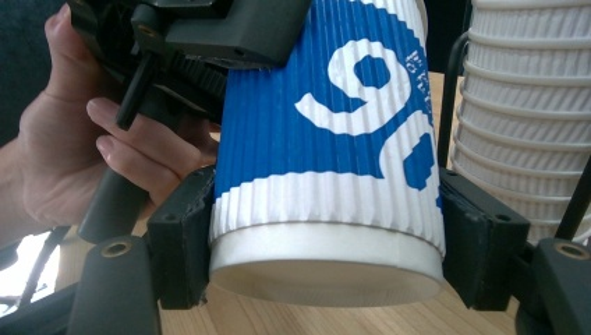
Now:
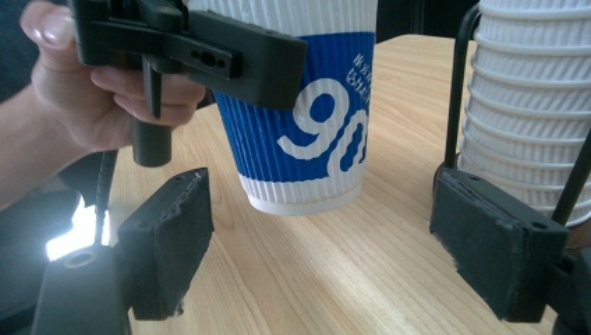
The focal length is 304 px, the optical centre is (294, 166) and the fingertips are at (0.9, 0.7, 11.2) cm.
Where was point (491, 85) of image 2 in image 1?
[483, 114]
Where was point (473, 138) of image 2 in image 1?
[464, 169]
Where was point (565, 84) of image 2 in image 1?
[561, 115]
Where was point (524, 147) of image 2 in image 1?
[519, 179]
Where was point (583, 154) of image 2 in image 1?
[581, 185]
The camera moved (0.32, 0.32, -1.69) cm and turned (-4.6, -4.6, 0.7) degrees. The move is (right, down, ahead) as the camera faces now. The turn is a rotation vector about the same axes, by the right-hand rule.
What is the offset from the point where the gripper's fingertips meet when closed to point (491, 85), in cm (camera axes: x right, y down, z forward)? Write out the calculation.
In image 1: (483, 114)
Lens distortion: small
With the camera's turn undone = (483, 114) rotated by (4.6, 4.6, -0.7) degrees = (522, 82)
Shift in x = 522 - 491 = 31 px
Pixels from centre = 522 - 294 = 228 px
Depth = (focal length × move right - pixels from centre × move ahead) / shift = (304 × 0.32 - 228 × (-1.69)) / 31 = (97.28 - (-385.32)) / 31 = 482.6 / 31 = 15.6 cm
Right of the camera = (x - centre x) × depth / focal length = (491 - 294) × 15.6 / 304 = 10.1 cm
Down from the camera = (y - centre y) × depth / focal length = (85 - 166) × 15.6 / 304 = -4.2 cm
From the fingertips = (right, down, depth) - fingertips = (10.1, -4.2, 15.6) - (0.9, 0.7, 11.2) = (9.2, -4.9, 4.4) cm
Between the fingers? no
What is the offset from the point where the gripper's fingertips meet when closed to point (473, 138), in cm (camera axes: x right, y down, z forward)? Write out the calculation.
In image 1: (464, 169)
Lens distortion: small
With the camera's turn undone = (464, 169) rotated by (4.6, 4.6, -0.7) degrees = (498, 142)
Shift in x = 498 - 473 = 25 px
Pixels from centre = 498 - 294 = 204 px
Depth = (focal length × move right - pixels from centre × move ahead) / shift = (304 × 0.32 - 204 × (-1.69)) / 25 = (97.28 - (-344.76)) / 25 = 442.04 / 25 = 17.7 cm
Right of the camera = (x - centre x) × depth / focal length = (473 - 294) × 17.7 / 304 = 10.4 cm
Down from the camera = (y - centre y) × depth / focal length = (138 - 166) × 17.7 / 304 = -1.6 cm
From the fingertips = (right, down, depth) - fingertips = (10.4, -1.6, 17.7) - (0.9, 0.7, 11.2) = (9.5, -2.3, 6.5) cm
Between the fingers? no
